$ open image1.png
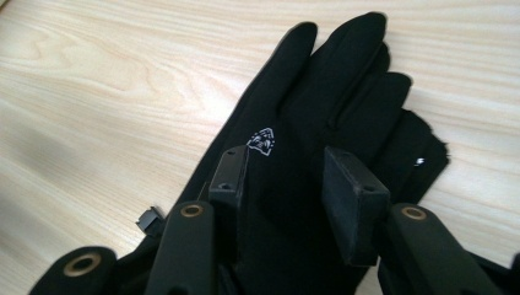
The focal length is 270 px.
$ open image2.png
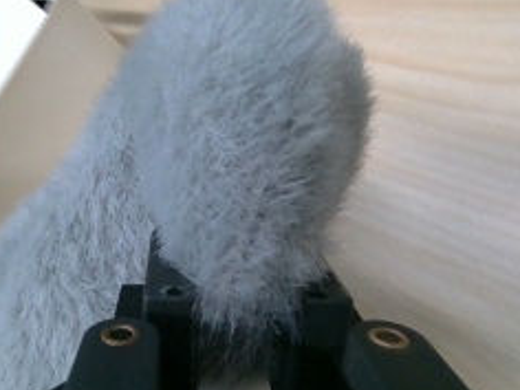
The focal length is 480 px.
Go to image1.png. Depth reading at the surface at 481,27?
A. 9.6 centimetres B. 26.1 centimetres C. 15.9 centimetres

C

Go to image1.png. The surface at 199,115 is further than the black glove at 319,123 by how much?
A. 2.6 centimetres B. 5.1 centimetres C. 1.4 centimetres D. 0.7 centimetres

B

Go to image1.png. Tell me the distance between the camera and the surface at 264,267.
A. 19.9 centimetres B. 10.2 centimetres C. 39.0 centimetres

B

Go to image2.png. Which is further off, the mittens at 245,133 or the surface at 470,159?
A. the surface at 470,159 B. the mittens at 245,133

A

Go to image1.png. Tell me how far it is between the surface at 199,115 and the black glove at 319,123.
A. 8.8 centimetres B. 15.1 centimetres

A

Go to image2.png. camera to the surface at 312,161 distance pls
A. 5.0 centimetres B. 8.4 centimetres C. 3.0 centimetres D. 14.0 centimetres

B

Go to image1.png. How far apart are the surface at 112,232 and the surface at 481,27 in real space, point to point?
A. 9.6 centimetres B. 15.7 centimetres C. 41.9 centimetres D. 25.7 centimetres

D

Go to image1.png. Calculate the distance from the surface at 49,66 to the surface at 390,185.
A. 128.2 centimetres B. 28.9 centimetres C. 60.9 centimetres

B

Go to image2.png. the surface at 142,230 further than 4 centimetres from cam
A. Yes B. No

A

